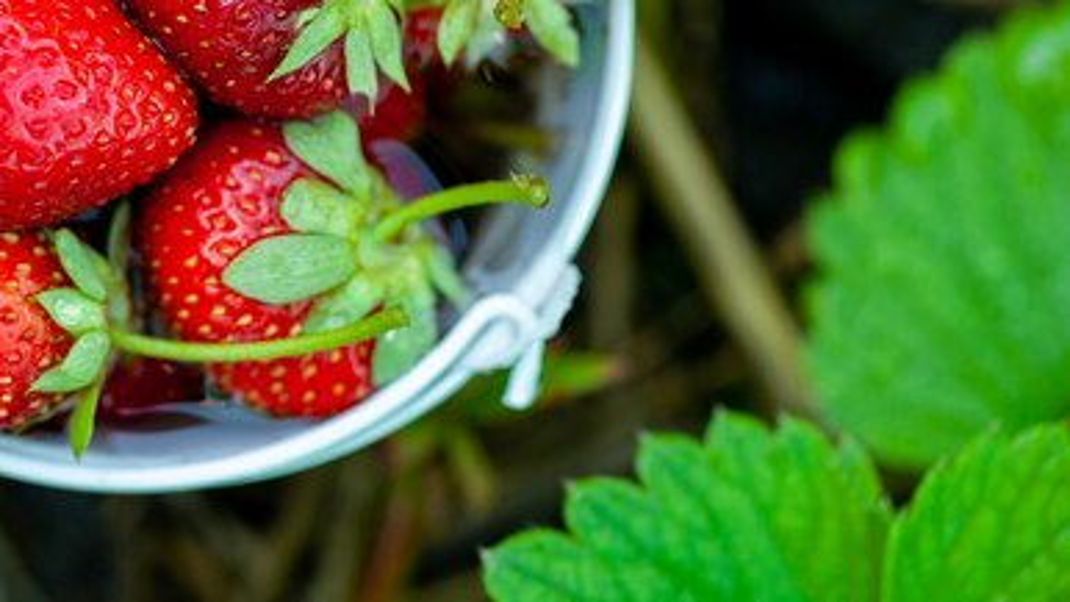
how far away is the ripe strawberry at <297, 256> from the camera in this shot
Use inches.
~16.7in
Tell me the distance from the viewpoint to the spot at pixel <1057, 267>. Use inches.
~20.5in
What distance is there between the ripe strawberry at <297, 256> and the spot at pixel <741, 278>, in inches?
~5.8in
